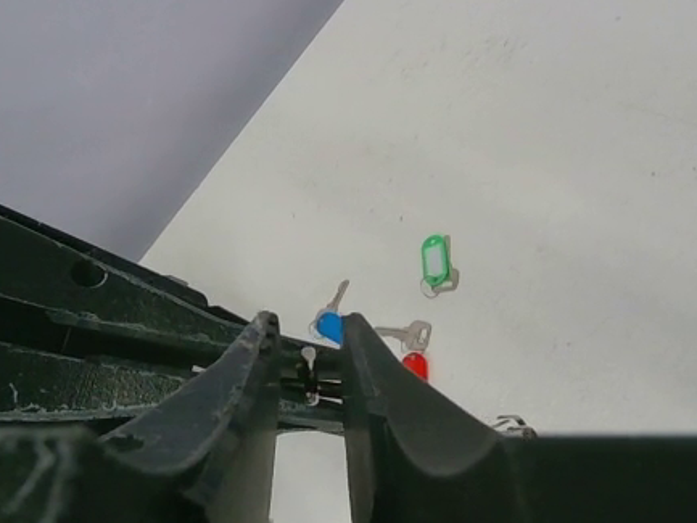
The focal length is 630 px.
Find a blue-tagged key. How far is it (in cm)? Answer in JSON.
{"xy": [325, 324], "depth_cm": 56.5}
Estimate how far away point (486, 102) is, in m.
0.588
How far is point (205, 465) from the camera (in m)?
0.061
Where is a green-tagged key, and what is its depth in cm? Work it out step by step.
Location: (440, 275)
Opposite edges: (440, 235), (440, 292)
Size in pixels = 292 - 235 = 57 px
Physical size ≈ 5.1 cm
Depth = focal length * physical size / size in pixels = 630 * 5.1 / 57 = 56.4 cm
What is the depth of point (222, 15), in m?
0.769
